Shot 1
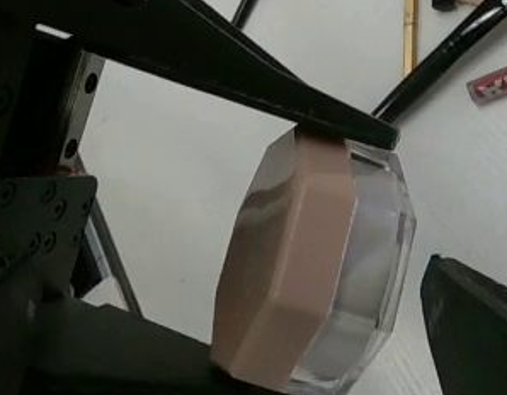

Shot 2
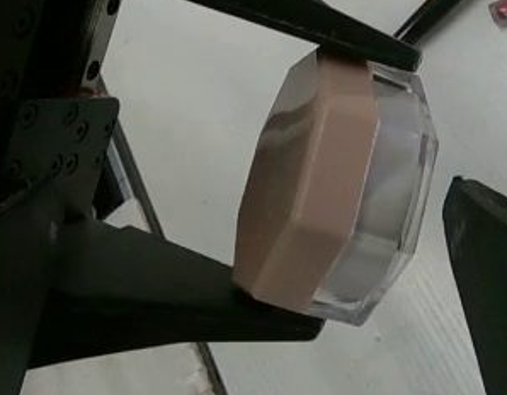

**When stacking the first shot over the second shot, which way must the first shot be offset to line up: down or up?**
Up

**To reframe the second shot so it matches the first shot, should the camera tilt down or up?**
Up

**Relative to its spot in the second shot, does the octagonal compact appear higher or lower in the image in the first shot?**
Lower

